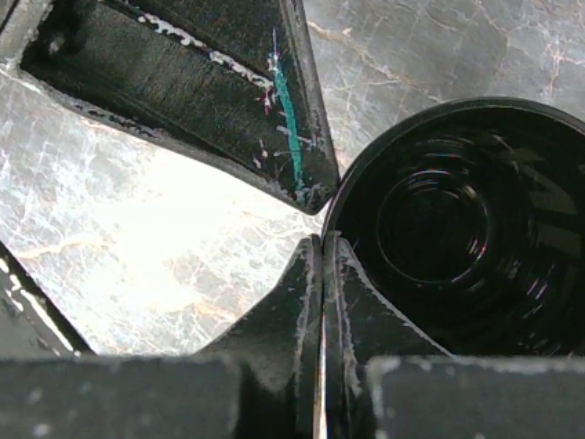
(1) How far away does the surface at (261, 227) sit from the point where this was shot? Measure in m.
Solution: 0.300 m
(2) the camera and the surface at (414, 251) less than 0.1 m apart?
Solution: no
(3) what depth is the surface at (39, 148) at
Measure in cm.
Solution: 32.7 cm
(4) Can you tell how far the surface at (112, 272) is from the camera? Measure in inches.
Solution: 12.7 in
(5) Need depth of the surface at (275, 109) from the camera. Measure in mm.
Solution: 142 mm
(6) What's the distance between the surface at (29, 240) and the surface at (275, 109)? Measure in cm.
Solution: 23.9 cm
